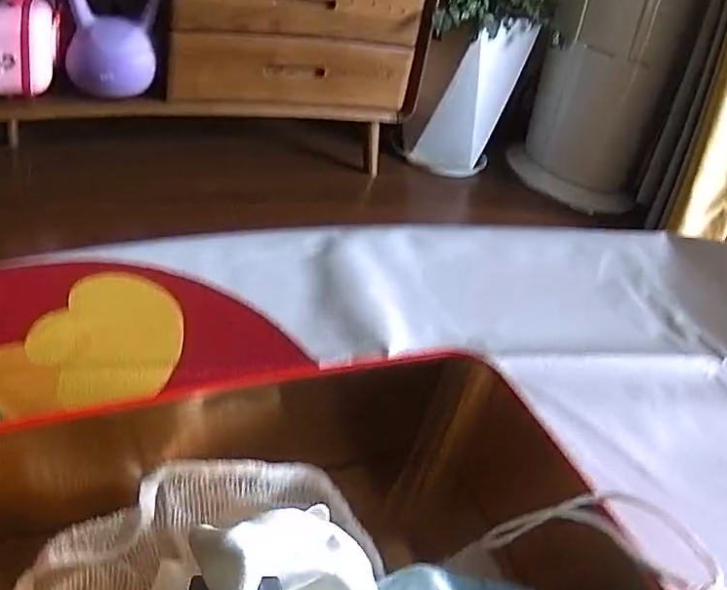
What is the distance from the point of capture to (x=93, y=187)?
1334 mm

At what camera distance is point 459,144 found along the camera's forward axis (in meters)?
1.65

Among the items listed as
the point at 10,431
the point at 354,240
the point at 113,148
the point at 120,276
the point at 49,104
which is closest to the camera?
the point at 10,431

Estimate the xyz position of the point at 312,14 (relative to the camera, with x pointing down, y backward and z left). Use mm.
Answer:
(-543, -1336, 79)

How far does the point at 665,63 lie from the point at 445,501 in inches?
61.32

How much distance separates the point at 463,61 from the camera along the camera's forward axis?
149.9 centimetres

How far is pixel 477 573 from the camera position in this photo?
7.87 inches

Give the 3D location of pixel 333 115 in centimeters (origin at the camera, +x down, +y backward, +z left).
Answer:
(-37.1, -148.1, 5.3)

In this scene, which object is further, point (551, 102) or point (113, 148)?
point (551, 102)

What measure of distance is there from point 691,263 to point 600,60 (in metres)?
1.25

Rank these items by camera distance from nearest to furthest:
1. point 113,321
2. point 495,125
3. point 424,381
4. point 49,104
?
point 424,381, point 113,321, point 49,104, point 495,125

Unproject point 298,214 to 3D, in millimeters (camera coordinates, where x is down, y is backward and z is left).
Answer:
(-157, -1406, 123)

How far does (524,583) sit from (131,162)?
1.39m

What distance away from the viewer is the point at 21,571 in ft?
0.62

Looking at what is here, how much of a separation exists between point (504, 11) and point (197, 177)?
73.1 cm

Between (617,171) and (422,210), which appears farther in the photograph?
(617,171)

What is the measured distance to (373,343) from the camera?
0.33 meters

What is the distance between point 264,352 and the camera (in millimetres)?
310

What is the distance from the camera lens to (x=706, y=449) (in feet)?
1.07

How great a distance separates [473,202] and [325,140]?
1.207ft

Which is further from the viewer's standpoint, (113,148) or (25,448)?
(113,148)

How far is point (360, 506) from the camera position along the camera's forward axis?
24.2cm

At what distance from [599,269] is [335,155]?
4.121 ft
